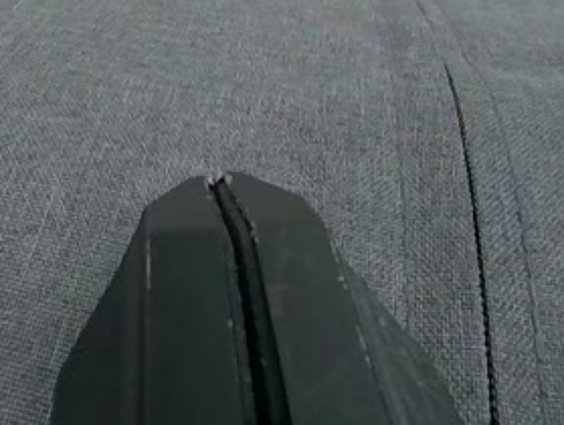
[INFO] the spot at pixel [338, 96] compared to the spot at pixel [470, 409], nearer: The spot at pixel [470, 409]
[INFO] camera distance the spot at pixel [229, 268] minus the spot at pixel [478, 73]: -83 mm
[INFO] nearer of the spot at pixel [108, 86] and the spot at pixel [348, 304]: The spot at pixel [348, 304]
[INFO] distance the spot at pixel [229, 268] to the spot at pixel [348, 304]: 11 mm
